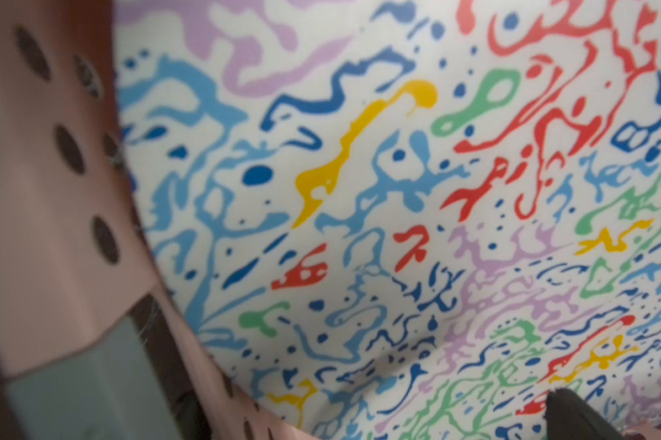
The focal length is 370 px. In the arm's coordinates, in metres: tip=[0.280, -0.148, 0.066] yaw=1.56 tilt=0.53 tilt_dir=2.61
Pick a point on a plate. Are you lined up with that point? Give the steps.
Plate: pixel (511, 112)
Where the gripper would land: (364, 379)
Error right in the picture ≈ 0.025 m
Error up in the picture ≈ 0.067 m
Picture right, in the arm's axes = (cos(yaw), sin(yaw)) = (cos(1.56), sin(1.56)) = (0.011, 1.000)
Picture up, in the arm's axes = (-sin(yaw), cos(yaw)) = (-1.000, 0.011)
Move = error right × picture right + error up × picture up = 0.025 × (0.011, 1.000) + 0.067 × (-1.000, 0.011) = (-0.067, 0.026) m
New position = tip + move = (0.280, -0.148) + (-0.067, 0.026) = (0.213, -0.122) m
Length of the move = √((-0.067)² + 0.026²) = 0.072 m
Lined up (within 0.02 m)? 0.072 ≥ 0.02, so no
